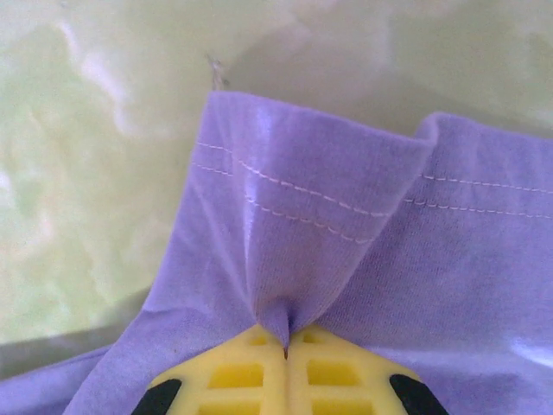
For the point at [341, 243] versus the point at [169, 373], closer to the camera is the point at [169, 373].
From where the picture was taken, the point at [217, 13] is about 101 millimetres away.
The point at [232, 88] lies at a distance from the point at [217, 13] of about 22 millimetres.
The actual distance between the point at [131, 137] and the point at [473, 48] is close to 107 millimetres.
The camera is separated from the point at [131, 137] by 111 millimetres.
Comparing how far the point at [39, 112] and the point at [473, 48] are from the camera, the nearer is the point at [473, 48].
